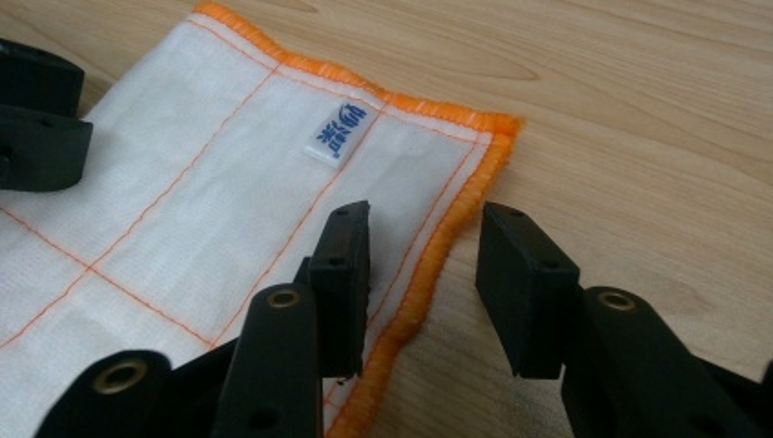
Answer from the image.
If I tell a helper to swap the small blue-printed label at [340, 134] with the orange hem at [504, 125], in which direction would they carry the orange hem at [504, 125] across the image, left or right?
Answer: left
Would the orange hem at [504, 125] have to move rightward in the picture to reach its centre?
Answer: no
